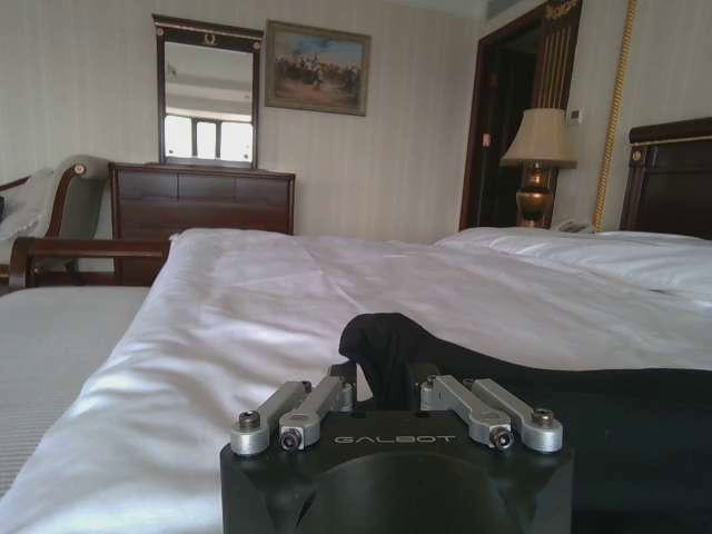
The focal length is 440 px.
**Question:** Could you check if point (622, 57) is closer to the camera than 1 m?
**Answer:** no

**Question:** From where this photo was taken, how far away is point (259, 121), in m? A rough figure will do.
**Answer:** 3.3

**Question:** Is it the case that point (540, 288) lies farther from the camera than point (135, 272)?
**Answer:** no

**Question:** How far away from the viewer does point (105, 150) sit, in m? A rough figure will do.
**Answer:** 3.1

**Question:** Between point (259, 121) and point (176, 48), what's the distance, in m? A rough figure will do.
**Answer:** 0.7

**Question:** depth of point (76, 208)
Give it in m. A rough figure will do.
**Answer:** 2.6

